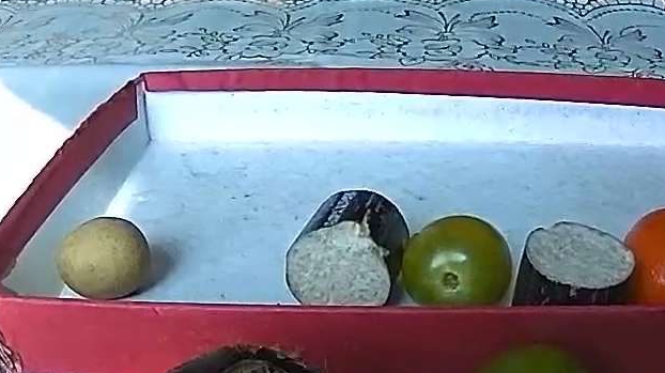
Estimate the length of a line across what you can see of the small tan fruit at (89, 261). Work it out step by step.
True span ≈ 3.1 cm
Opposite edges: (57, 267), (150, 251)
Span in pixels = √((150 − 57)² + (267 − 251)²) = 94 px
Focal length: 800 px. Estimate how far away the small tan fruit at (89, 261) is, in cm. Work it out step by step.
Depth = focal length × true span / span in pixels = 800 × 3.1 / 94 = 26.4 cm
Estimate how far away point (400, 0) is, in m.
0.632
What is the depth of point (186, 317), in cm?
20.3
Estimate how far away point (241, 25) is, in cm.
59.3
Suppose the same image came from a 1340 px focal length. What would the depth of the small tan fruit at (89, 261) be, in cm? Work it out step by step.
Depth = focal length × true span / span in pixels = 1340 × 3.1 / 94 = 44.2 cm
